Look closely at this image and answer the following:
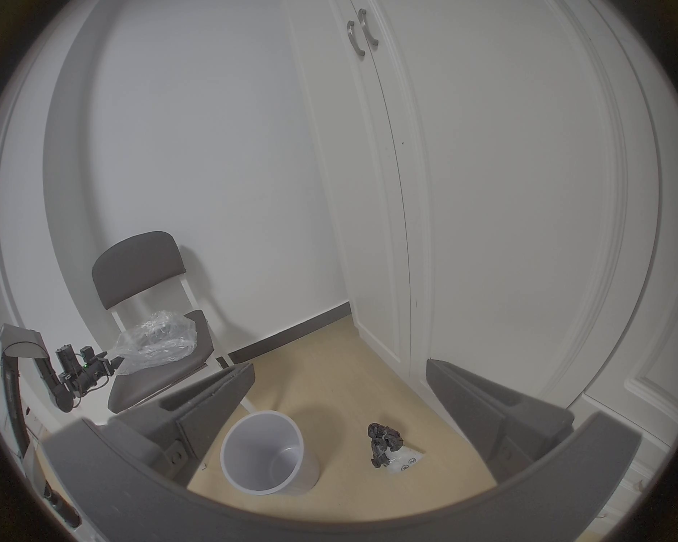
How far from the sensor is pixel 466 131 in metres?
0.188

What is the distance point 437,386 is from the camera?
0.076m

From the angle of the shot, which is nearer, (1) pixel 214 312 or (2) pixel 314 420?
(2) pixel 314 420

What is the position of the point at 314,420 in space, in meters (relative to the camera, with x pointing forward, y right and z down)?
(0.581, -0.091, 0.562)

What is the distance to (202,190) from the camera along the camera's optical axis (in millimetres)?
638

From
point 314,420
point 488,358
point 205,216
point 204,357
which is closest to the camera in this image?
point 488,358

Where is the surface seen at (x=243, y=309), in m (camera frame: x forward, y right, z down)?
(0.857, -0.477, 0.190)

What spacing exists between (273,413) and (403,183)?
636 millimetres

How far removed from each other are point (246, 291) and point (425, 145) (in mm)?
888

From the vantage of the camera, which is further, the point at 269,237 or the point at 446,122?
the point at 269,237

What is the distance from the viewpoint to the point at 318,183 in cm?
85.6

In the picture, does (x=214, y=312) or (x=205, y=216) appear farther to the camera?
(x=214, y=312)

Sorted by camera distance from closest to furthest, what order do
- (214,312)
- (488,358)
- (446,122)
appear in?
(446,122) → (488,358) → (214,312)

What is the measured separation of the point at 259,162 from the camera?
71.0 centimetres

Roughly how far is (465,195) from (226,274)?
0.902 meters

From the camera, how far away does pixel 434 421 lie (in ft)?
1.593

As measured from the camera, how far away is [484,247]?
0.236m

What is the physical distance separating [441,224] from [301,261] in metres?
0.736

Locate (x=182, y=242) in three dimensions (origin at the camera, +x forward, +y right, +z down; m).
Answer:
(0.653, -0.676, -0.124)

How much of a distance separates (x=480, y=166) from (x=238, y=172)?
838 millimetres

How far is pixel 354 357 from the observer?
0.843 meters

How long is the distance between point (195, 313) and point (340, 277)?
0.741 meters

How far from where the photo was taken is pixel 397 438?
0.365 meters
